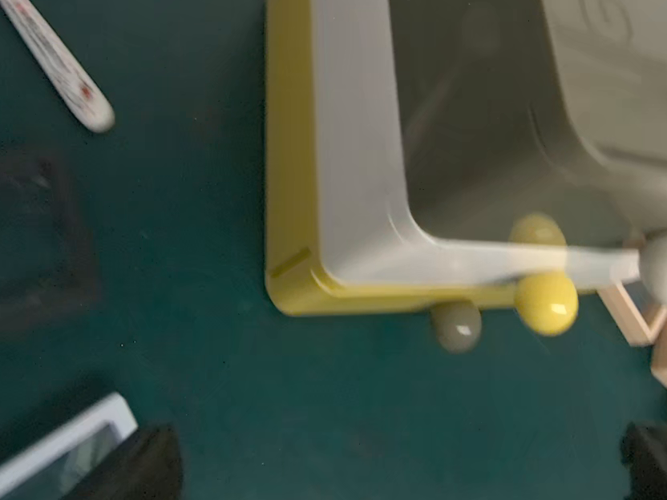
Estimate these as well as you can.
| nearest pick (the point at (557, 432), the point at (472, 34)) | the point at (472, 34) |
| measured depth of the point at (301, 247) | 260 millimetres |
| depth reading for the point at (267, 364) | 292 millimetres |
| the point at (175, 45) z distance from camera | 307 millimetres |
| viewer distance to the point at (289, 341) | 300 millimetres |
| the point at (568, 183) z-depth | 130 millimetres |
